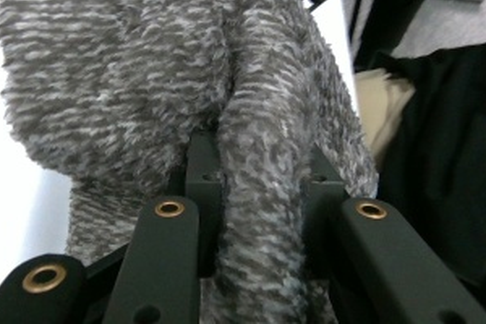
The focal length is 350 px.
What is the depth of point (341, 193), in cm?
7.8
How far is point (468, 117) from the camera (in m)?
0.316
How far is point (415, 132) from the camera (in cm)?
33.5
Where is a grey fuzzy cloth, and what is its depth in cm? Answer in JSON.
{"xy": [161, 47], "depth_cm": 9.4}
